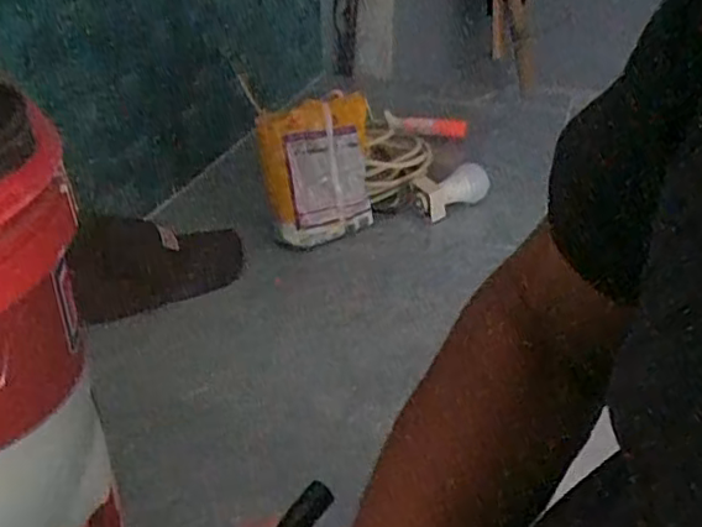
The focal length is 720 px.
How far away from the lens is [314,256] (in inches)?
41.54

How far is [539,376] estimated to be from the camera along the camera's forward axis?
405 millimetres

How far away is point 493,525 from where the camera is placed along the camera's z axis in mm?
399

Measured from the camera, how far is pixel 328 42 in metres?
2.076

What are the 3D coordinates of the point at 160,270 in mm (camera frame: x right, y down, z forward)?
(-270, 10, 1013)

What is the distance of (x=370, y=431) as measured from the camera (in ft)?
2.619

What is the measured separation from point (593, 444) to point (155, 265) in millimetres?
738

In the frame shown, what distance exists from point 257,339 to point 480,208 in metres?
0.499

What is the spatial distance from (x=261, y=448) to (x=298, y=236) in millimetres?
376

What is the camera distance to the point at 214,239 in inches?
40.97

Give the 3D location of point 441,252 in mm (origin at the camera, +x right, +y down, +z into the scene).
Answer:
(143, -17, 1131)

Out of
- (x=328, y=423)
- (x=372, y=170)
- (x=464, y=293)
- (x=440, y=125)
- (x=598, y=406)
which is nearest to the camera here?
(x=598, y=406)

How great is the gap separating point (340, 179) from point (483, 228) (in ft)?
0.851

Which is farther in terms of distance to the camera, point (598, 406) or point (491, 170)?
point (491, 170)

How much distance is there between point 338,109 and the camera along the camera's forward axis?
42.77 inches

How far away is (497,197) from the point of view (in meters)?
1.202

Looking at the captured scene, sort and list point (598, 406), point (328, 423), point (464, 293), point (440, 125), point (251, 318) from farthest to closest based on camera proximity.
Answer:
point (440, 125) > point (464, 293) > point (251, 318) > point (328, 423) > point (598, 406)

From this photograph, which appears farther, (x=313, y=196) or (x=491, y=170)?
(x=491, y=170)

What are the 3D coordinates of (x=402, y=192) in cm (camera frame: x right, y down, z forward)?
(8.5, -11.7, 118.4)

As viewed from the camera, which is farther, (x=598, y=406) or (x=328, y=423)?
(x=328, y=423)

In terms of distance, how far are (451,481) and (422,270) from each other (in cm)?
68.0

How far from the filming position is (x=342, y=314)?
95.3cm

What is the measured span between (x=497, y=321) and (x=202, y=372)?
1.504 ft
